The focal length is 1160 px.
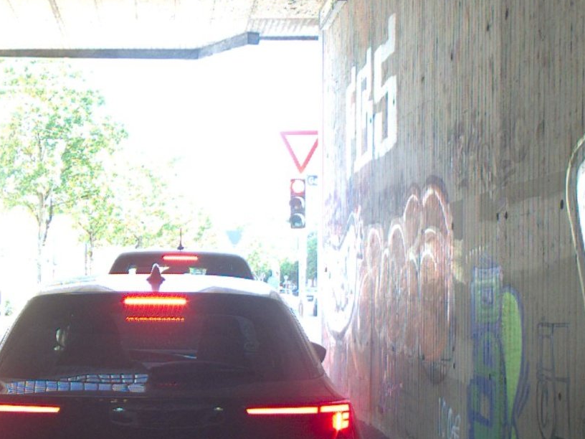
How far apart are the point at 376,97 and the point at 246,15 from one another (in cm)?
400

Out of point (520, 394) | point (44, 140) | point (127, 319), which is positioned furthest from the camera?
point (44, 140)

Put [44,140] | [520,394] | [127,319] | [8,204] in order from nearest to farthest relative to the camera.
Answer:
[127,319], [520,394], [44,140], [8,204]

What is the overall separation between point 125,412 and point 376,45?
8.41 meters

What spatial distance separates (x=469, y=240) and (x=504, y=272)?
848 millimetres

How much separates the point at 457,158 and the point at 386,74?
2899 mm

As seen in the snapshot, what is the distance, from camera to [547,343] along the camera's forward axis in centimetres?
687

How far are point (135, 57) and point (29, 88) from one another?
126 ft

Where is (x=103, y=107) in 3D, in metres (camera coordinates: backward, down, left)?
(-55.38, -5.11, 9.07)

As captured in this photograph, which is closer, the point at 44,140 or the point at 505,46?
the point at 505,46

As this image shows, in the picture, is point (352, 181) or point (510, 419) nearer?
point (510, 419)

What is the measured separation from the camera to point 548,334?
6745mm

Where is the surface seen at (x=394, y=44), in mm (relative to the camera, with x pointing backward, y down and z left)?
(-11199, -1583, -963)

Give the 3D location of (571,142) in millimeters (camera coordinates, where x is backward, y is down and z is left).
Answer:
(-6478, -397, -1520)

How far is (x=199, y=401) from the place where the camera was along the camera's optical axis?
4.21 metres

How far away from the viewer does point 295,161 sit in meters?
19.9

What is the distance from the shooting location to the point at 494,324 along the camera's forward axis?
7.78m

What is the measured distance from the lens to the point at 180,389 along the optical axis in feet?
14.1

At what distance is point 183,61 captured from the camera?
58.3 feet

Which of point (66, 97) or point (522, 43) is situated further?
point (66, 97)

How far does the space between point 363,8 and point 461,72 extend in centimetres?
446

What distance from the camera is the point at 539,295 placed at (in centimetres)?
696

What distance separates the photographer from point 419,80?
33.3 feet
